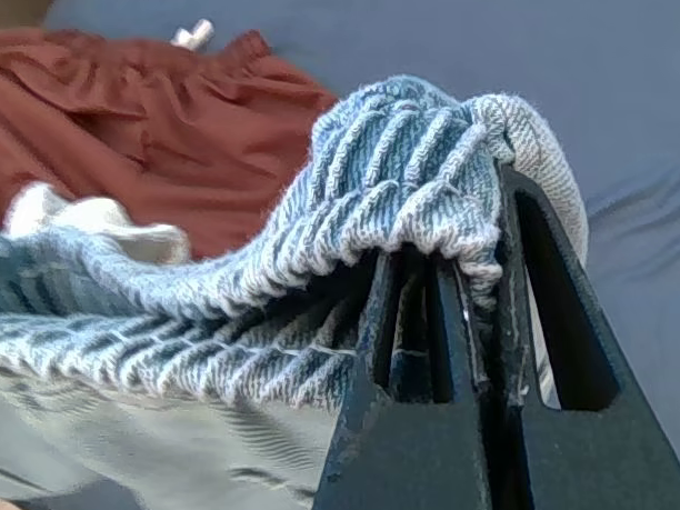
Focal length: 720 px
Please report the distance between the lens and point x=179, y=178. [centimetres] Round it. 76
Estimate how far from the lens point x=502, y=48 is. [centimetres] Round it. 78
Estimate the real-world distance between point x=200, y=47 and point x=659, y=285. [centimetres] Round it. 57
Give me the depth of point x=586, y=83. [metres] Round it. 0.75
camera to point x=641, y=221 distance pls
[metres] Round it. 0.69
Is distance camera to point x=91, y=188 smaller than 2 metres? Yes.
